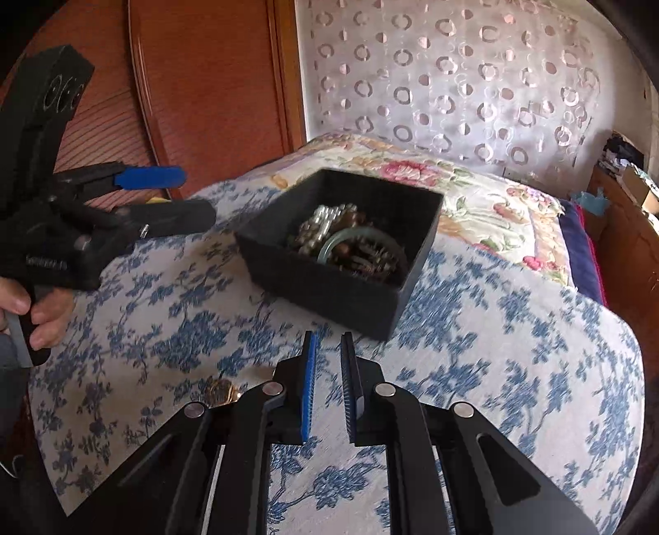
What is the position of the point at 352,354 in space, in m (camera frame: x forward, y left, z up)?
(0.098, -0.010, -0.031)

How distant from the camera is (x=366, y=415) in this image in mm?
72

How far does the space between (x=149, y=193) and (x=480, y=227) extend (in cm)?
113.1

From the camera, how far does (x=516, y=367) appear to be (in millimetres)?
138

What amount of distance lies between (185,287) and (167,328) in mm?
48

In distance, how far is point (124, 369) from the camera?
15.6cm

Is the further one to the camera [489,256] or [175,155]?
[175,155]

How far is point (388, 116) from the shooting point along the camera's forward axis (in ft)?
5.429

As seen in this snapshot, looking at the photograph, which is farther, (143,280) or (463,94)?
(463,94)

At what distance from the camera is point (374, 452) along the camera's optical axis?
0.118 meters

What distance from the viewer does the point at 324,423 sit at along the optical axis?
0.436 ft

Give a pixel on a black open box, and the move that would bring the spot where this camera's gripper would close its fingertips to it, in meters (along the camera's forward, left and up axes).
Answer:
[330,288], offset (0.026, 0.000, 0.030)

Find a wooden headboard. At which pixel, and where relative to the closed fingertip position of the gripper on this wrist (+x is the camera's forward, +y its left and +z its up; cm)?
(206, 82), offset (54.8, 47.0, 78.8)

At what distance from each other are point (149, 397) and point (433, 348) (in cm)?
21.3

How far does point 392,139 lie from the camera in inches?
69.87

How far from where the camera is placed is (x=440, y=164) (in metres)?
1.033

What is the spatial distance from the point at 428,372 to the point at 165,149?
970 mm

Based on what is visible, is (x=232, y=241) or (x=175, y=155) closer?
(x=232, y=241)

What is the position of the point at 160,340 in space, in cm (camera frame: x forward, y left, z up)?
(17.7, 14.3, -5.4)

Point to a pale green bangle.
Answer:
[330,247]
